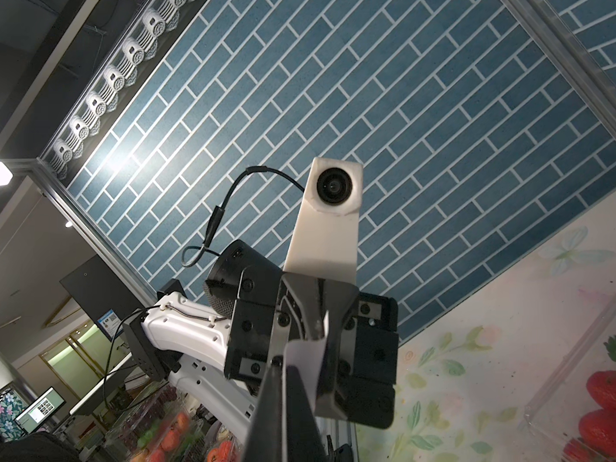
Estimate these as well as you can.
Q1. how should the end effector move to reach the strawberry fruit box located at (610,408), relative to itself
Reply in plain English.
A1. 32.4 centimetres right, 20.0 centimetres down and 11.4 centimetres forward in the gripper frame.

